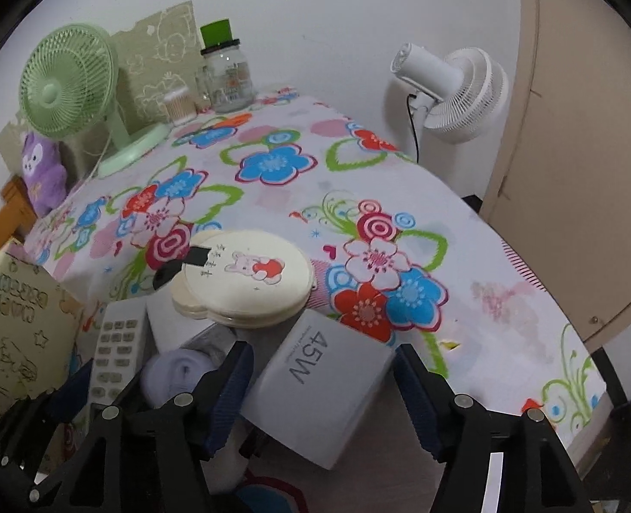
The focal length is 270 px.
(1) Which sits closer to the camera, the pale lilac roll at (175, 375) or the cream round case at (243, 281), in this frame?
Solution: The closer one is the pale lilac roll.
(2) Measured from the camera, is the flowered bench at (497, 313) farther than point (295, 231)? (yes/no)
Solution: no
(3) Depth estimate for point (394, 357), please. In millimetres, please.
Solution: 99 mm or so.
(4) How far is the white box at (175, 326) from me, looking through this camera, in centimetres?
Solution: The depth is 11.9 cm.
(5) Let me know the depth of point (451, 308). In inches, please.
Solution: Maybe 5.2 in.
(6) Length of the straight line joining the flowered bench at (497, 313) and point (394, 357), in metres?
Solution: My estimate is 0.080 m.
